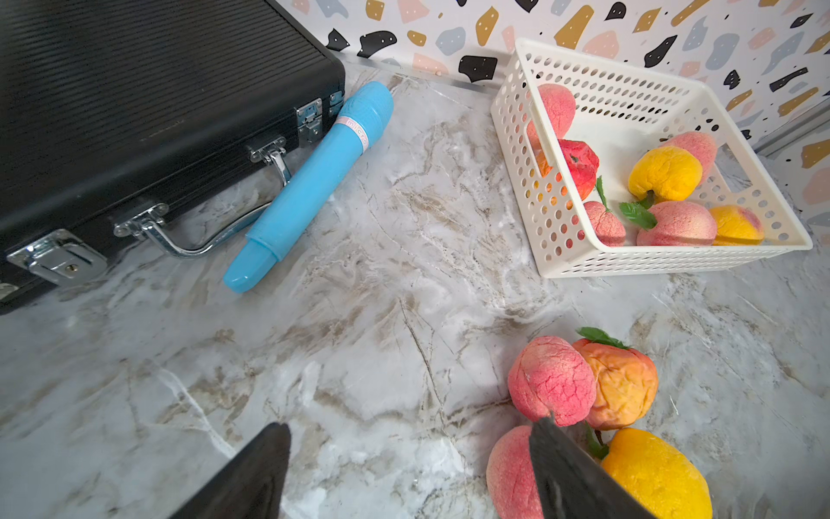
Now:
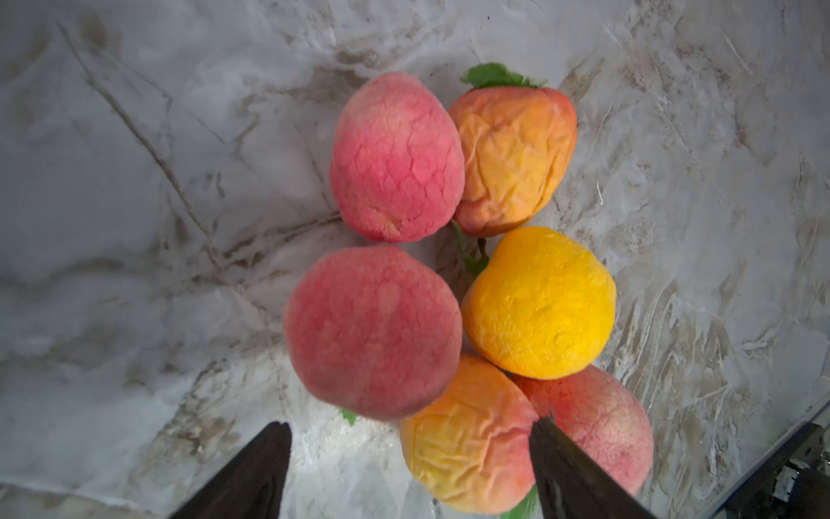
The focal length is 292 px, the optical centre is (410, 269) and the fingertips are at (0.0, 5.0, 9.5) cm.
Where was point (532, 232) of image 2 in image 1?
[639, 433]
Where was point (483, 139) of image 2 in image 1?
[602, 373]
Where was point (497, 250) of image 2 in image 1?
[615, 442]
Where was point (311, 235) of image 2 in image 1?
[490, 411]
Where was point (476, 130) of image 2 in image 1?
[597, 368]
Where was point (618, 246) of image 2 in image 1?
[700, 452]
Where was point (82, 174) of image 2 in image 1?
[395, 365]
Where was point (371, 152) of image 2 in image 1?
[555, 380]
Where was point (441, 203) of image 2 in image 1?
[586, 409]
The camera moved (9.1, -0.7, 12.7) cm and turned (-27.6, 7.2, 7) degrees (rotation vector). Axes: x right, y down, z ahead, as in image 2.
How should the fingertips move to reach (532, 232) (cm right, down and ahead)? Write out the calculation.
In image 1: (639, 433)
Lens distortion: small, but non-square pixels can throw off triangulation
Depth by eye ≈ 13.6 cm
Right of the camera = (x − centre x) × depth ÷ focal length = (532 − 410) × 13.6 ÷ 292 = 5.7 cm
Down from the camera = (y − centre y) × depth ÷ focal length = (232 − 269) × 13.6 ÷ 292 = -1.7 cm
Offset = (right, down, depth) − fingertips = (5.7, -1.7, 13.6) − (0.0, 5.0, 9.5) = (5.7, -6.7, 4.1) cm
Would the fingertips close on that exact spot? no
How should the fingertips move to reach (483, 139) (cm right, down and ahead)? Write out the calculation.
In image 1: (602, 373)
Lens distortion: small, but non-square pixels can throw off triangulation
Depth by eye ≈ 12.7 cm
Right of the camera ≈ 3.2 cm
Down from the camera ≈ -5.3 cm
Offset = (right, down, depth) − fingertips = (3.2, -5.3, 12.7) − (0.0, 5.0, 9.5) = (3.2, -10.3, 3.2) cm
Would the fingertips close on that exact spot? no
